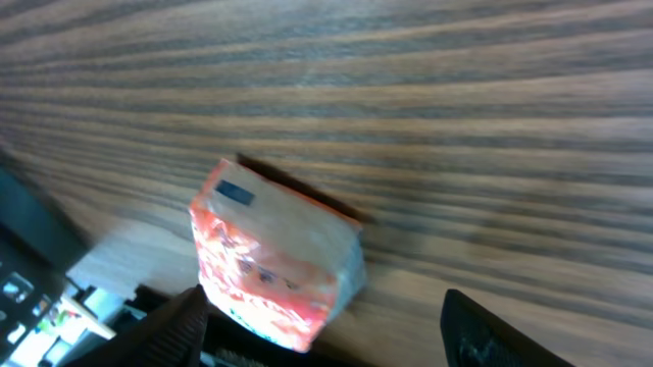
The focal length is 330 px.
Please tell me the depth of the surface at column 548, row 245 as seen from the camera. The surface at column 548, row 245 sits about 8.6 cm away.
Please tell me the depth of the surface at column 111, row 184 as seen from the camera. The surface at column 111, row 184 sits about 17.7 cm away.
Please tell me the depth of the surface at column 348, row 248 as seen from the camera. The surface at column 348, row 248 sits about 10.0 cm away.
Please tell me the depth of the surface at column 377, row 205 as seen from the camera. The surface at column 377, row 205 sits about 10.2 cm away.
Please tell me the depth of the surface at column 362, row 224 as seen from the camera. The surface at column 362, row 224 sits about 11.1 cm away.
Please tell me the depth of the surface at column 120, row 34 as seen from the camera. The surface at column 120, row 34 sits about 10.2 cm away.
